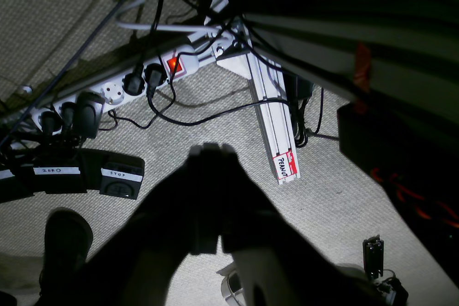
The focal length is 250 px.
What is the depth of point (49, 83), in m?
0.42
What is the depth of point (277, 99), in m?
0.40
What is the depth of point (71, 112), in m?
0.39
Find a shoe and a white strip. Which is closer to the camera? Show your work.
Shoe: pixel (67, 232), depth ≈ 56.2 cm
White strip: pixel (108, 172), depth ≈ 47.8 cm
Depths: 47.8 < 56.2
Answer: white strip
